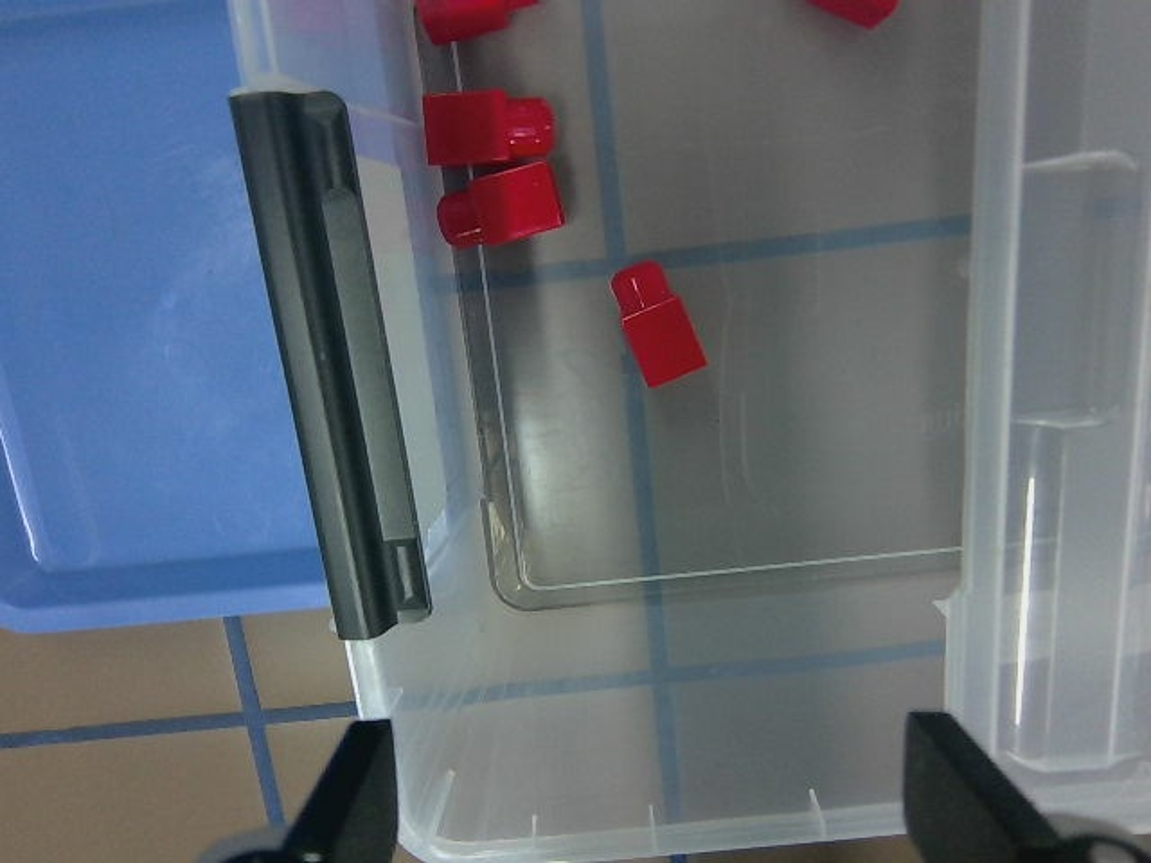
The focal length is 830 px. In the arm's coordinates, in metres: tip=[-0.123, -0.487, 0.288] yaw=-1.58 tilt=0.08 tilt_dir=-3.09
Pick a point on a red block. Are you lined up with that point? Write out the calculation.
Red block: at (657, 324)
Going straight down, the gripper lands at: (603, 435)
Offset right in the picture ≈ 0.025 m
Offset up in the picture ≈ 0.062 m
Picture right, in the arm's axes = (cos(yaw), sin(yaw)) = (cos(-1.58), sin(-1.58)) = (-0.009, -1.000)
Picture up, in the arm's axes = (-sin(yaw), cos(yaw)) = (1.000, -0.009)
Move = offset right * picture right + offset up * picture up = 0.025 * (-0.009, -1.000) + 0.062 * (1.000, -0.009) = (0.062, -0.026) m
Goal = tip + move = (-0.123, -0.487) + (0.062, -0.026) = (-0.061, -0.513) m
Length of the move = sqrt(0.062^2 + (-0.026)^2) = 0.067 m
Lined up (within 0.02 m)? 0.067 >= 0.02, so no
